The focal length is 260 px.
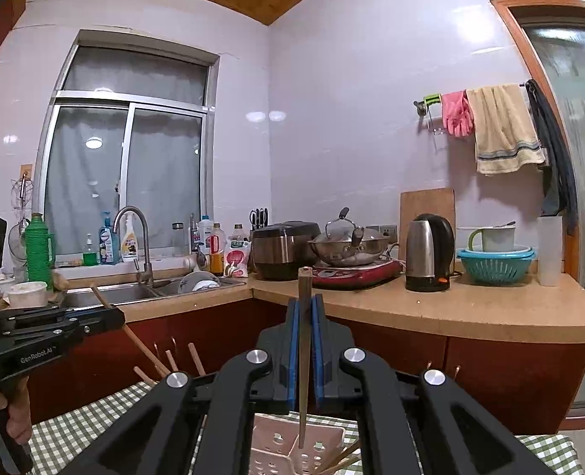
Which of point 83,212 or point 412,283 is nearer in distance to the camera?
point 412,283

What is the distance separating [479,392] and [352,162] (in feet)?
3.862

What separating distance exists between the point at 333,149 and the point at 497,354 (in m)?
1.271

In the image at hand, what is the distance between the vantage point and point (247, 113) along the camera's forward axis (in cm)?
168.6

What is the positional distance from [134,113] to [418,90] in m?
1.638

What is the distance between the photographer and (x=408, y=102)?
1.027m

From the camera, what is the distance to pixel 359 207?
1.282 m

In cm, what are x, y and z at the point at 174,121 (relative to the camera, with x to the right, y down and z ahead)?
(-82.8, -80.0, 153.1)

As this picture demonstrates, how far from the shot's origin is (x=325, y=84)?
1.392 meters

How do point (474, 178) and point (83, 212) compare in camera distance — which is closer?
point (474, 178)

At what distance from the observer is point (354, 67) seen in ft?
4.021

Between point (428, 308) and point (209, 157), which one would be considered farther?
point (209, 157)

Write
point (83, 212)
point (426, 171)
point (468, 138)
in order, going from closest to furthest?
1. point (468, 138)
2. point (426, 171)
3. point (83, 212)

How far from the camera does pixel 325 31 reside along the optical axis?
135.2cm

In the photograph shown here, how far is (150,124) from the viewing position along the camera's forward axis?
1.406 m

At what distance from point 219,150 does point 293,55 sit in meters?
0.937

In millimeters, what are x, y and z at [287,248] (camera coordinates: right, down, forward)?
(-22, 46, 1079)

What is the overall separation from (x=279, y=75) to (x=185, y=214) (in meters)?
1.253

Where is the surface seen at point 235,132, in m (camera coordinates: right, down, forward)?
(-0.388, -0.709, 1.627)

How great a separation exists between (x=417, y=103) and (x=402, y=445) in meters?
1.213

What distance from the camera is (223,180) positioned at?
1.561m

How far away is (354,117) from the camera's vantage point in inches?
49.90

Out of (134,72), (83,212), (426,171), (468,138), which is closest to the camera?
(468,138)
